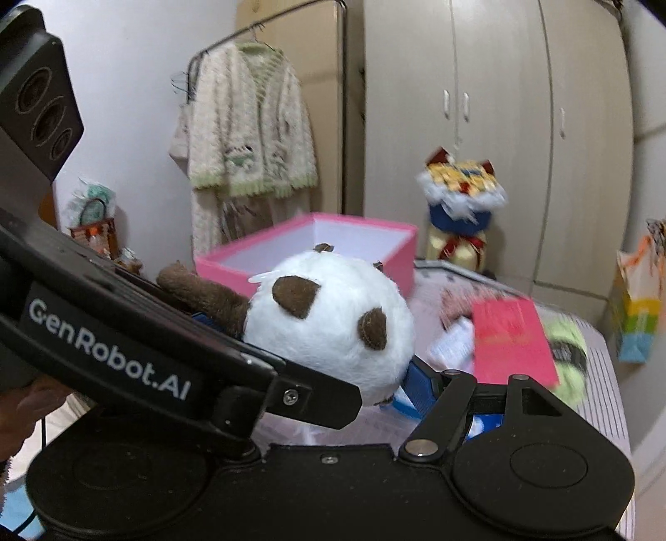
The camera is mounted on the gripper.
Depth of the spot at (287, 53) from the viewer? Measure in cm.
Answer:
Depth: 117.9 centimeters.
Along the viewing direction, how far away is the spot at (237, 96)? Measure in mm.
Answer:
It's 950 millimeters away.
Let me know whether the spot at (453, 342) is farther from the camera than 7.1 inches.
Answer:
Yep.
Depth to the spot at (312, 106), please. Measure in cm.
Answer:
About 123.0 centimeters.
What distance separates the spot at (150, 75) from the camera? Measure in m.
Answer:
It's about 1.086 meters away.
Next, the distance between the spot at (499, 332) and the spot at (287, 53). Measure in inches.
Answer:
Approximately 59.8 inches.
